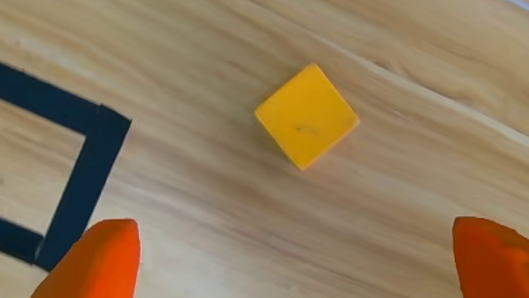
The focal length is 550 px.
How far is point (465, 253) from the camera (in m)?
0.143
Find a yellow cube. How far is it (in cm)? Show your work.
Pixel: (307, 117)
Opposite edges: (282, 86), (332, 147)
Span in the image = √((332 - 282)² + (147 - 86)²) = 79 px
Physical span ≈ 4.0 cm
Depth = focal length · physical span / span in the image = 550 · 4.0 / 79 = 27.8 cm
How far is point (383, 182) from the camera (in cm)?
32.7
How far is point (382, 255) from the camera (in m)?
0.334
